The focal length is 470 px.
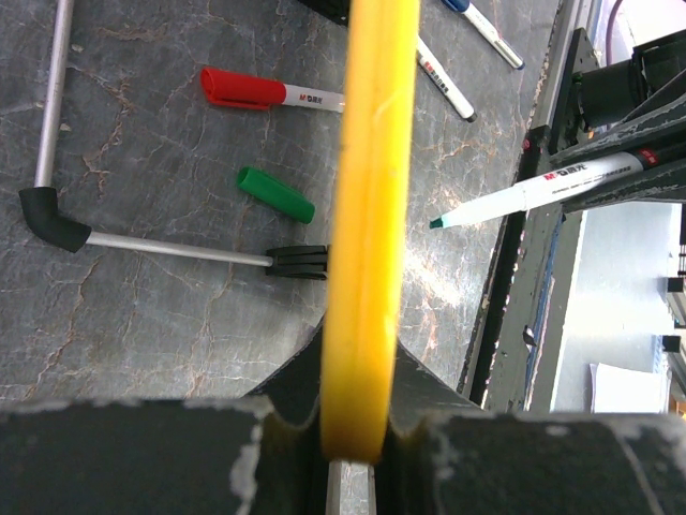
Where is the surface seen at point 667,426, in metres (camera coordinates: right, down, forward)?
(0.025, 0.013, 0.034)

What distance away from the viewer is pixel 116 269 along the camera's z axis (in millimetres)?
183

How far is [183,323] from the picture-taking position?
20.0 cm

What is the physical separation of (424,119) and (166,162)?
0.194 metres

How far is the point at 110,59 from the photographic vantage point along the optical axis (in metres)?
0.186

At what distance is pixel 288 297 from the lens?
23.9cm

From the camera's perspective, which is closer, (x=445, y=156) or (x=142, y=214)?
(x=142, y=214)

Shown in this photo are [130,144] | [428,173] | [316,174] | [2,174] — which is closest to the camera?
[2,174]

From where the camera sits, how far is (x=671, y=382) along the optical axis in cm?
78.5

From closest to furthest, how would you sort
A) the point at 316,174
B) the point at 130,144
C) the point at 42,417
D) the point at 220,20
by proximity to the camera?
the point at 42,417
the point at 130,144
the point at 220,20
the point at 316,174

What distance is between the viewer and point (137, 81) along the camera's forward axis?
7.58 inches

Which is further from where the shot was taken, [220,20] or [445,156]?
[445,156]

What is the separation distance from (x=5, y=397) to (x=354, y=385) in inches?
6.03

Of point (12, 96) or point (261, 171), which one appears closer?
point (12, 96)

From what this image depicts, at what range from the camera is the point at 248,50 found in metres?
0.230

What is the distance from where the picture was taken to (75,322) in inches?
6.78

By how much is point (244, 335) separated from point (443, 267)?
0.166 m

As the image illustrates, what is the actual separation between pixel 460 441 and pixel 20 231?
0.177 m

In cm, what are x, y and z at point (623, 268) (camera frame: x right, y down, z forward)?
(39.1, 1.6, 62.8)

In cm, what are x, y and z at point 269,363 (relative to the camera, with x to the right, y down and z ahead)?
(-3.6, 5.1, 22.8)

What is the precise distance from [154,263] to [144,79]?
0.249 ft

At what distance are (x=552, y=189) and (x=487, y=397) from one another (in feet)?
0.816

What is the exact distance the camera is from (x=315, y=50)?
0.852 ft
